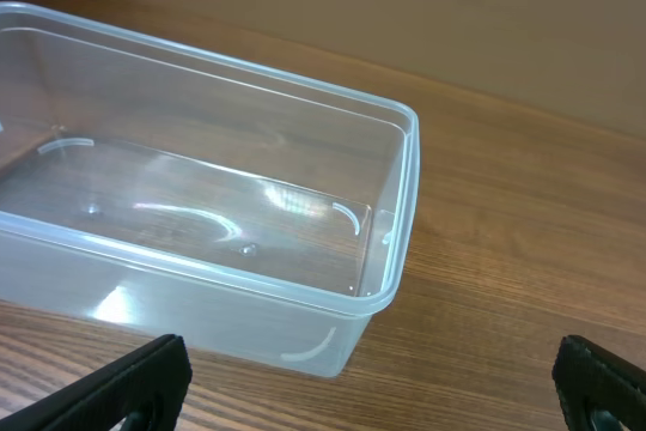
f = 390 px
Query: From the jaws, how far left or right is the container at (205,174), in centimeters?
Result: Seen from the wrist camera, the container at (205,174) is offset from the fingertips by 14.8 centimeters left.
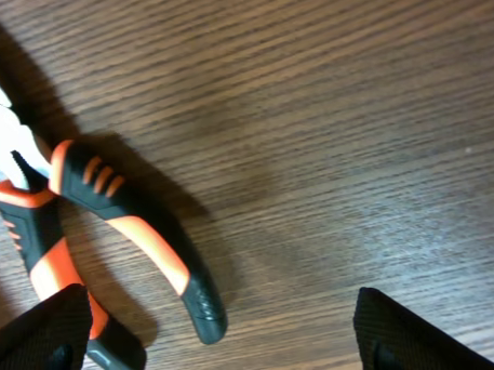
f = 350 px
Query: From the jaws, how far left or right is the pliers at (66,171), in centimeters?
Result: Seen from the wrist camera, the pliers at (66,171) is offset from the fingertips by 5.0 centimeters left.
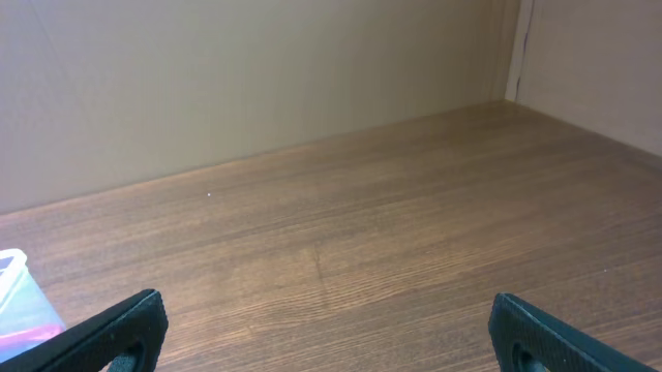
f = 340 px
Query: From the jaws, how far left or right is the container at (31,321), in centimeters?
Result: Seen from the wrist camera, the container at (31,321) is offset from the fingertips by 25.3 centimeters left.
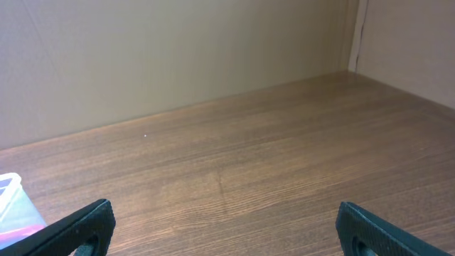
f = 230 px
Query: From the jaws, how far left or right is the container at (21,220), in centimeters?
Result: Seen from the wrist camera, the container at (21,220) is offset from the fingertips by 24.9 centimeters left.
